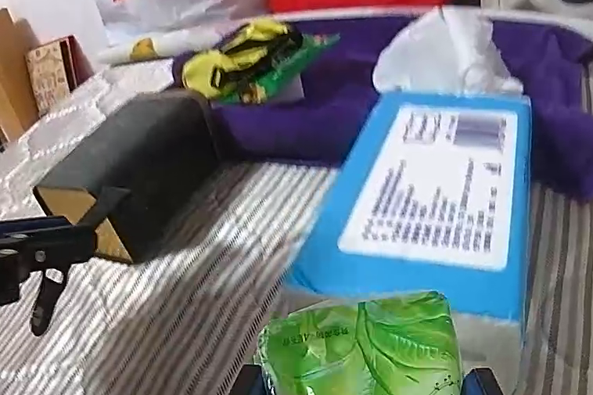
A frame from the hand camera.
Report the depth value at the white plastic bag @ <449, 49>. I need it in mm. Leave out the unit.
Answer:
330
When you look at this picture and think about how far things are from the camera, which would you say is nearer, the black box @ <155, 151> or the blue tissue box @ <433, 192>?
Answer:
blue tissue box
